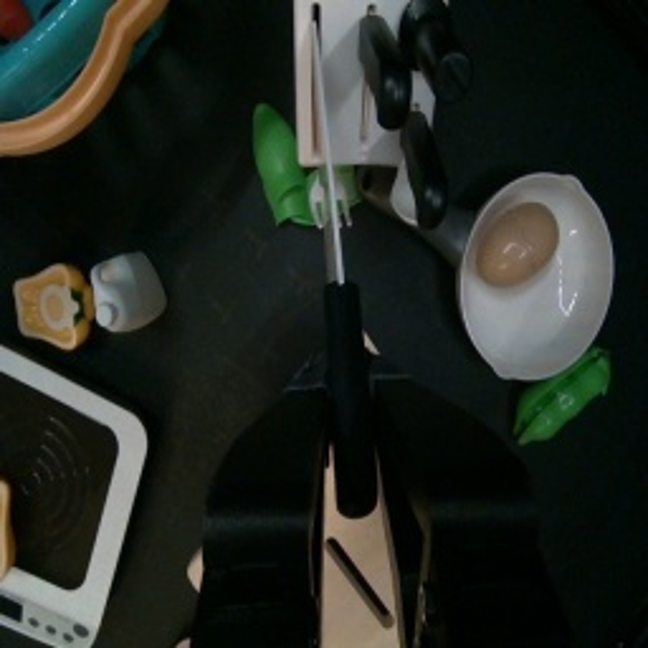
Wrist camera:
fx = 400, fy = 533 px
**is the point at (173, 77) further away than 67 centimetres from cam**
No

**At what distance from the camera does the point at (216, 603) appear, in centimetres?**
6.9 centimetres

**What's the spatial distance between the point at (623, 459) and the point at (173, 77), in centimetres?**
46.3 centimetres

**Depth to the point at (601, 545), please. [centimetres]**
36.4 centimetres

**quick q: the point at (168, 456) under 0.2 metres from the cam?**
No

